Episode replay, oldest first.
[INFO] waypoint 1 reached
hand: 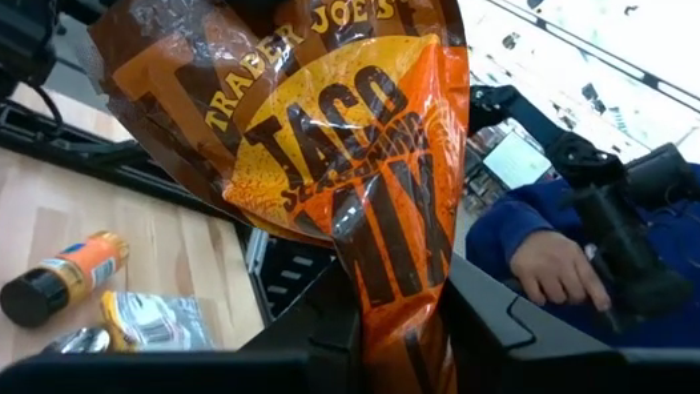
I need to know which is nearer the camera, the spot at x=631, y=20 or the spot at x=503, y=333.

the spot at x=503, y=333

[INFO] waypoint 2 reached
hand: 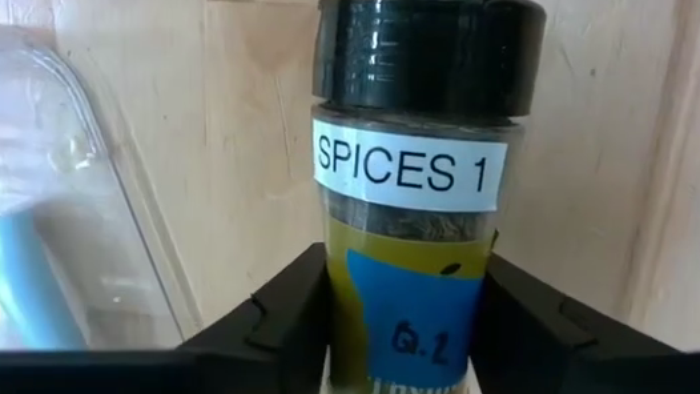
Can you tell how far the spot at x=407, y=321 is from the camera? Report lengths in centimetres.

7.6 cm

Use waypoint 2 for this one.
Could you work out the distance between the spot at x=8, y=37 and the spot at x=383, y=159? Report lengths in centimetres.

11.5 cm

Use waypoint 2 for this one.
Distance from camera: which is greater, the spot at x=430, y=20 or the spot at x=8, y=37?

the spot at x=8, y=37

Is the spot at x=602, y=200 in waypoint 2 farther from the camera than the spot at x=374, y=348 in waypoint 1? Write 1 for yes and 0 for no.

1

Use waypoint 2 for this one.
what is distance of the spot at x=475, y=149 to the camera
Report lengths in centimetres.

6.6 cm

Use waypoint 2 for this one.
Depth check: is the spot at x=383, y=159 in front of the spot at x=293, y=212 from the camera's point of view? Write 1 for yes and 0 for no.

1

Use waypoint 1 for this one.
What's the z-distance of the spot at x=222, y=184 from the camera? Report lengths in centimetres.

8.1 cm

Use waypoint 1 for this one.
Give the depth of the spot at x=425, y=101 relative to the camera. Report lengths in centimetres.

7.6 cm

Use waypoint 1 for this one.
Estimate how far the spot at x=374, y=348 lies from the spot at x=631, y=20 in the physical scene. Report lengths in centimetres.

423.6 cm

